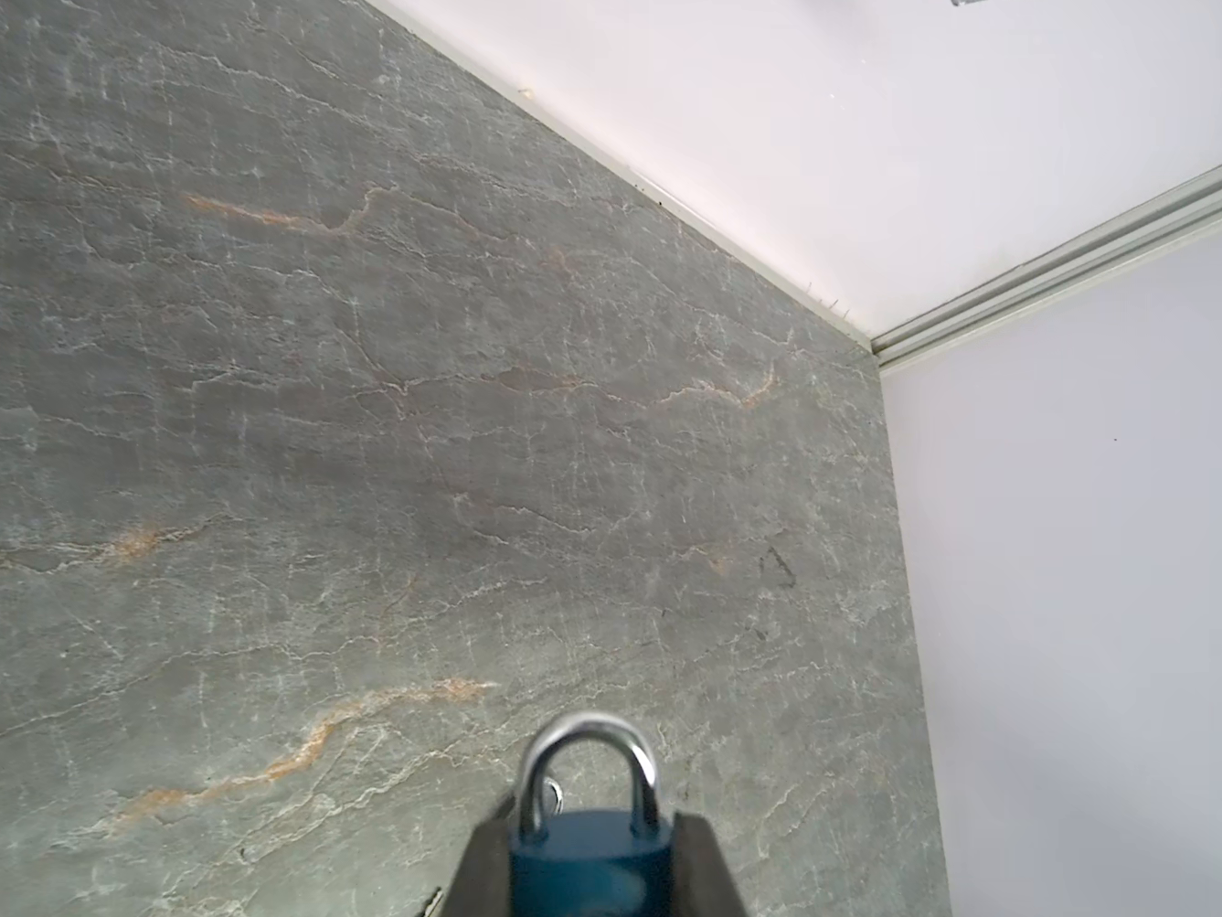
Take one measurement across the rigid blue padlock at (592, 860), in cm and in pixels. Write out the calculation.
True size ≈ 2.1 cm
Edge pixels: (511, 860), (669, 860)
Size in the image = 669 − 511 = 158 px
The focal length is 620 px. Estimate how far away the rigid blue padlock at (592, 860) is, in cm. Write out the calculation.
Distance = focal length × true size / size in the image = 620 × 2.1 / 158 = 8.2 cm
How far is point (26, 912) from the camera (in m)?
0.222
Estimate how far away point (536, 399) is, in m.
0.418
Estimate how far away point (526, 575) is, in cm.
38.2
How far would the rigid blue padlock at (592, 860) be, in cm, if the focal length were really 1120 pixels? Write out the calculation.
Distance = focal length × true size / size in the image = 1120 × 2.1 / 158 = 14.9 cm
